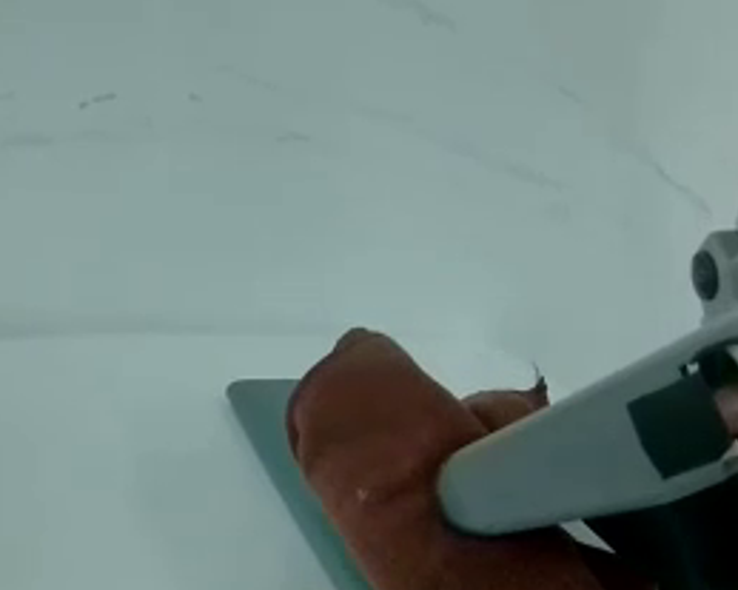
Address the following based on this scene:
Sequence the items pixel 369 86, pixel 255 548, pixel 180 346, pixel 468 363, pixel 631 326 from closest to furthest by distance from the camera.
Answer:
1. pixel 255 548
2. pixel 180 346
3. pixel 369 86
4. pixel 468 363
5. pixel 631 326

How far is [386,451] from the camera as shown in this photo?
0.124 metres

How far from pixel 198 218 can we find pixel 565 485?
1.135ft

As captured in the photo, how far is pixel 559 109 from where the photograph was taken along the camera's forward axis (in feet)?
1.642

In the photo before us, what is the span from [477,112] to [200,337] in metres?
0.349

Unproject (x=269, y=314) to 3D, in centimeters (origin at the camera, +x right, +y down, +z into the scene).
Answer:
(-9.3, 1.7, 40.8)

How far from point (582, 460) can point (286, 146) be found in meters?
0.353

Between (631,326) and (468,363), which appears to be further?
(631,326)

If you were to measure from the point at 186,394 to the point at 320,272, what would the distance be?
0.627 ft

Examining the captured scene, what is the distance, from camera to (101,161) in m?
0.314

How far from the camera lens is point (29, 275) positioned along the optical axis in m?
0.303

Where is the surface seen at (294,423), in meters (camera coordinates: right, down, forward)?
(-0.026, 0.043, 0.142)

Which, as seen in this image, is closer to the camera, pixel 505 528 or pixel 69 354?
pixel 505 528

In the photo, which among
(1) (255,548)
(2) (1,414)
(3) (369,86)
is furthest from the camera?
(3) (369,86)

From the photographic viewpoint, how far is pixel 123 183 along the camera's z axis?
326 mm

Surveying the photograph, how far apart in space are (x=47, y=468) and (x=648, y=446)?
24.3cm

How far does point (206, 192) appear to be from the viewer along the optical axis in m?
0.358

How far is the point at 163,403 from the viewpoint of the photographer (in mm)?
250

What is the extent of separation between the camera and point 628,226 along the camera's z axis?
626 millimetres

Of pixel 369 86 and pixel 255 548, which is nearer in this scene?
pixel 255 548

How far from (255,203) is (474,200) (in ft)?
0.770

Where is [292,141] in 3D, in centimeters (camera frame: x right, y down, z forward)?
(-6.5, -13.2, 38.0)

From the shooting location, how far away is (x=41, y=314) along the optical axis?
0.312 meters
